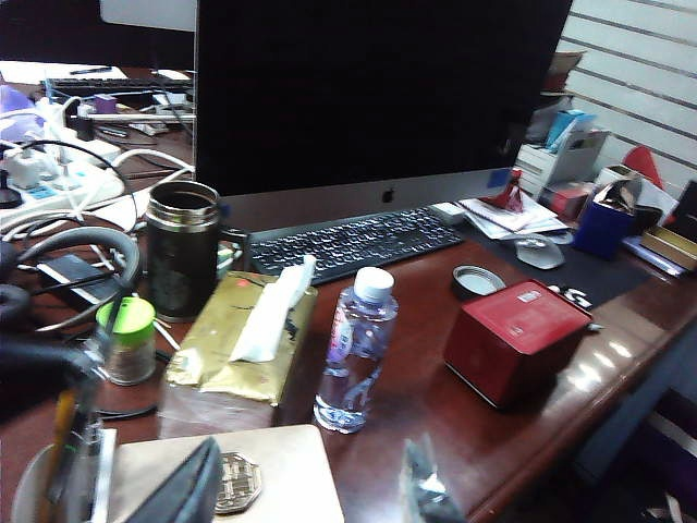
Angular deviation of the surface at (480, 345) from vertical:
1 degree
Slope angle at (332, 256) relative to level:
2 degrees
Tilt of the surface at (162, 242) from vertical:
3 degrees
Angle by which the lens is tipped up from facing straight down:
58 degrees
